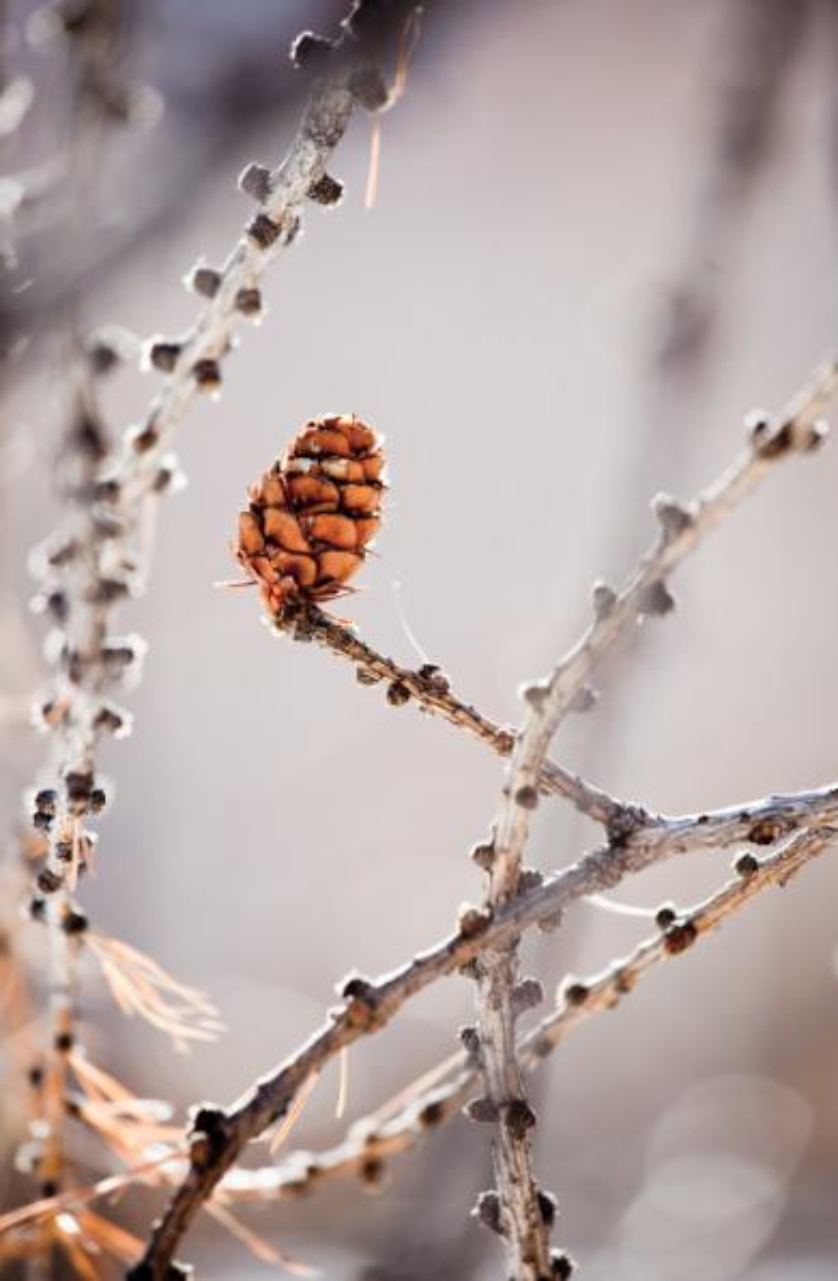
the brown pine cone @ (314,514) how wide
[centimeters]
~1.8 centimeters
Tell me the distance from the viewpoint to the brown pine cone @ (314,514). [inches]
~10.1 inches
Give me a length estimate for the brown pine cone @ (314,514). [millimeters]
~29 millimeters
